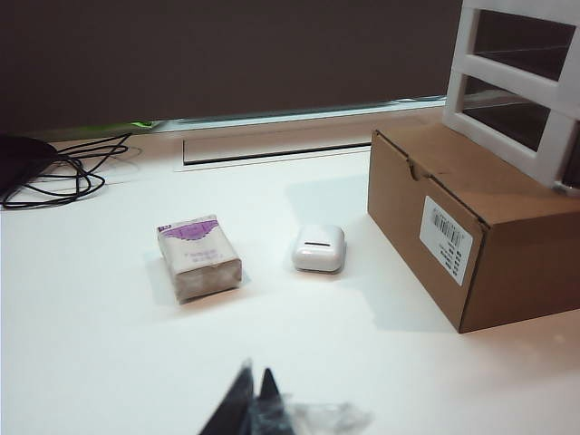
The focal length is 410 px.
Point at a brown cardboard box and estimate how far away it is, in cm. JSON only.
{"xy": [520, 263], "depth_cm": 26.9}
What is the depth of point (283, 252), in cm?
38.1
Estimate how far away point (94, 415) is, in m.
0.249
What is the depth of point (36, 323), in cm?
31.7
